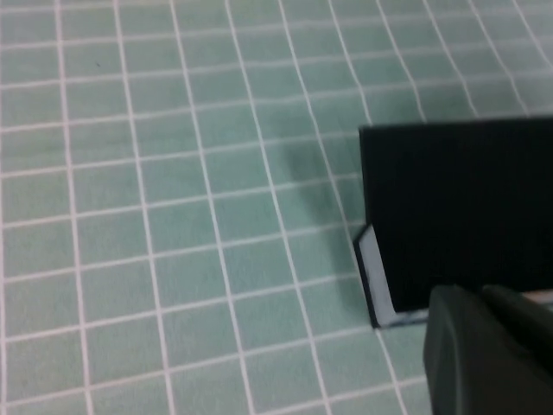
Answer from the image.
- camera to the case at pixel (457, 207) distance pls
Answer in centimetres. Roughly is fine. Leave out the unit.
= 36
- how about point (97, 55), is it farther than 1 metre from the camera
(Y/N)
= N
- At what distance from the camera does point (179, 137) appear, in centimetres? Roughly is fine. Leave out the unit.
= 41
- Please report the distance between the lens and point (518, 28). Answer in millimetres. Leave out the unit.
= 506
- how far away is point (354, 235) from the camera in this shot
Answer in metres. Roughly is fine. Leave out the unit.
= 0.39
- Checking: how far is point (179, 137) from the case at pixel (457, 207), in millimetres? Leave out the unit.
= 216
